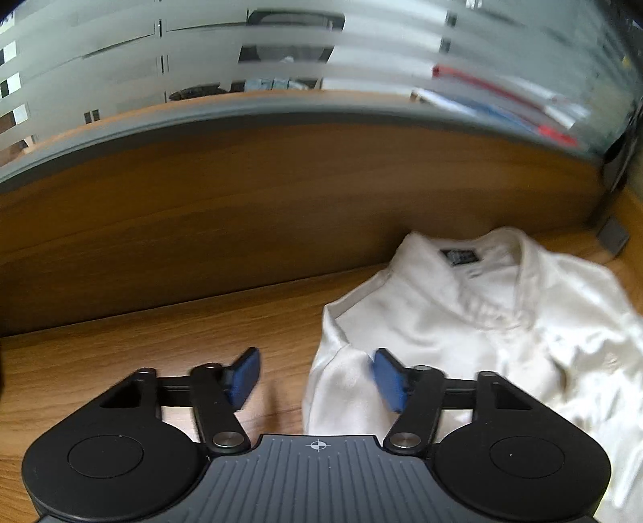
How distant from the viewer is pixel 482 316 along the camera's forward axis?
238 millimetres

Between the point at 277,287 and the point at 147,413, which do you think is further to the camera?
the point at 277,287

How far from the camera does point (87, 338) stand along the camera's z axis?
179mm

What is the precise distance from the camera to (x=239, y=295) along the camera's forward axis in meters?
0.227

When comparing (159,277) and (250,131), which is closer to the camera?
(250,131)

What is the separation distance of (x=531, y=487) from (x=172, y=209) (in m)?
0.193

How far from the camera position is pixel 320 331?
0.711 feet

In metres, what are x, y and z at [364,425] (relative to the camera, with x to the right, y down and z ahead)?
(0.026, 0.091, 0.165)

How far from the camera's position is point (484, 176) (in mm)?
224

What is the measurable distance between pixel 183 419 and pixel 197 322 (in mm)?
74

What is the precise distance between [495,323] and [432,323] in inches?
2.63

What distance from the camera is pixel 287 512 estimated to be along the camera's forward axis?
0.039 meters

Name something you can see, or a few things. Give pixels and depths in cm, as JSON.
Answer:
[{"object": "wooden partition", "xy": [281, 193], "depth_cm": 17.6}, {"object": "wooden desk", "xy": [141, 346], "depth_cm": 18.7}, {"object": "shirt", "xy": [462, 322], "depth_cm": 23.2}]

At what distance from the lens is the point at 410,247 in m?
0.243

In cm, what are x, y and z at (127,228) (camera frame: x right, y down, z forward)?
(-11.8, -2.8, 15.3)

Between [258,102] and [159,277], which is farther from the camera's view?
[159,277]

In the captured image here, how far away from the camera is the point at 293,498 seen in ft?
0.140

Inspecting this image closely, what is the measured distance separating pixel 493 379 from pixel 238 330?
171 millimetres
